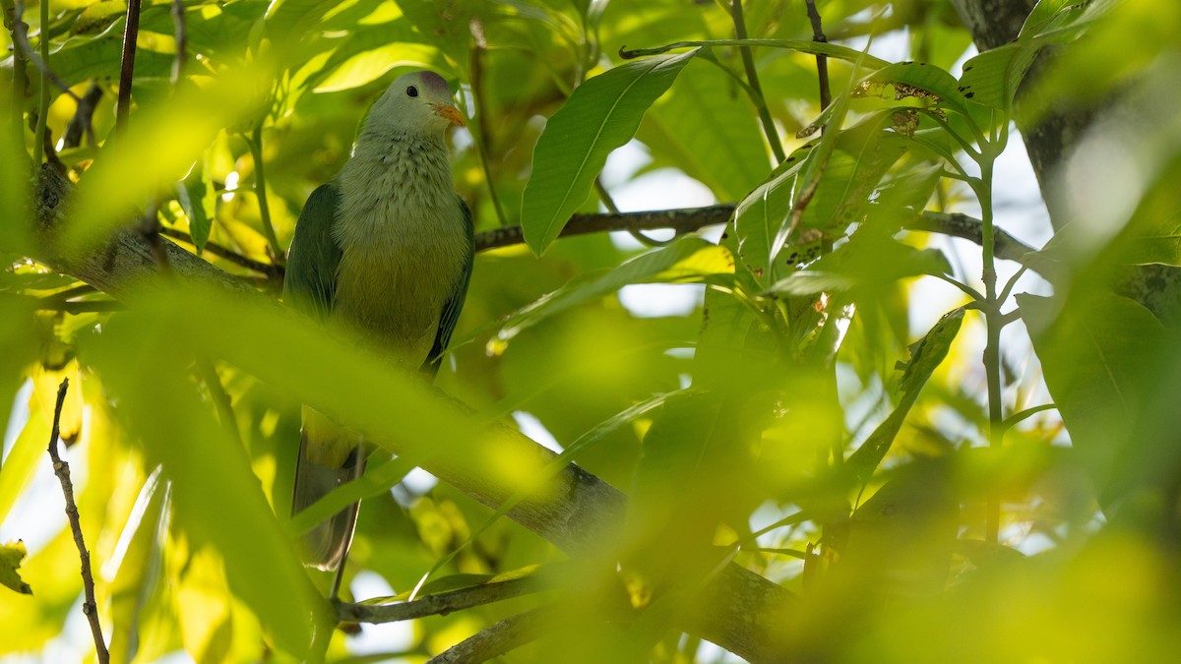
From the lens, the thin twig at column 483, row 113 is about 78.3 cm away.
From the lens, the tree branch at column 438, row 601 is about 56.3 cm away.
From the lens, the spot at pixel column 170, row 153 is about 36.2 cm away.
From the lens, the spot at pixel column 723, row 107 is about 69.7 cm away.
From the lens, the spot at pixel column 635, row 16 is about 71.9 cm away.
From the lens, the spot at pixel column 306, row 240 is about 76.5 cm away.
